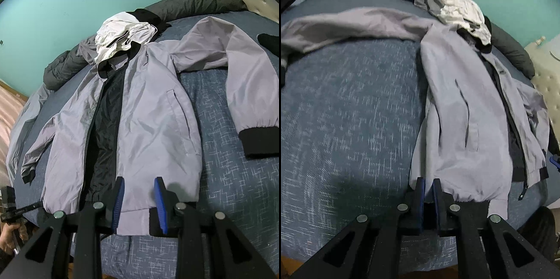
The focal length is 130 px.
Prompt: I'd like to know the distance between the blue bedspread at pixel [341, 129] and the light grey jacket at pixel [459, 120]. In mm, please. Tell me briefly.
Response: 141 millimetres or so.

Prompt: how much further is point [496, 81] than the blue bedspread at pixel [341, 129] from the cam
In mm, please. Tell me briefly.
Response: Just about 253 millimetres.

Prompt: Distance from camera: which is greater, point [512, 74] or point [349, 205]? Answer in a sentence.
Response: The farther one is point [512, 74].

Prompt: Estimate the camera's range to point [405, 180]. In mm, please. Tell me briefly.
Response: 140 millimetres.

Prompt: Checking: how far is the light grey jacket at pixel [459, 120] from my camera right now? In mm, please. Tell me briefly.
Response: Estimated at 159 millimetres.

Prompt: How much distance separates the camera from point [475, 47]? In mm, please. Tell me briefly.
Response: 456 millimetres from the camera.

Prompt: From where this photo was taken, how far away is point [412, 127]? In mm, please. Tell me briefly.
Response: About 174 millimetres.

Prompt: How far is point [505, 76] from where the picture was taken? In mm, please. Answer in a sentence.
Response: I'd say 411 millimetres.

